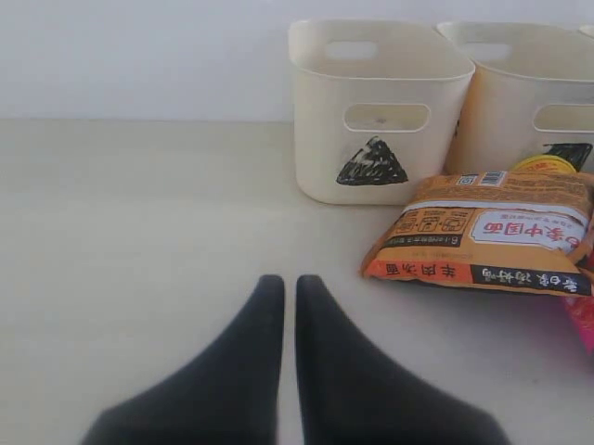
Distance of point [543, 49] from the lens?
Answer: 60.2 cm
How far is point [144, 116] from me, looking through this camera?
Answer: 65.0 cm
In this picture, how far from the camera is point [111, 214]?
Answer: 45.4 cm
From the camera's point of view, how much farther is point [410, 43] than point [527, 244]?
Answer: 26.5 cm
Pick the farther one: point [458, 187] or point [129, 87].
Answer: point [129, 87]
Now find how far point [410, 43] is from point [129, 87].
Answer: 37.6 cm
